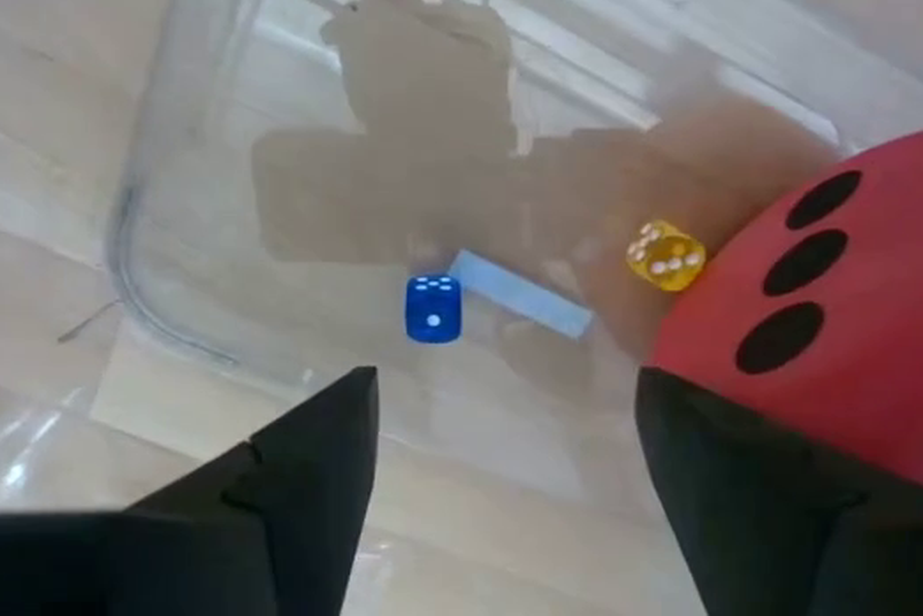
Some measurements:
With 3.4 cm more along my pointing direction, would I still be short of the tiny yellow die near (665, 252)? (yes/no)
Answer: Yes
What's the sideways correction so the jaws line up with the tiny yellow die near (665, 252) in centimeters?
Answer: Seen from the wrist camera, the tiny yellow die near (665, 252) is offset from the fingertips by 4.4 cm right.
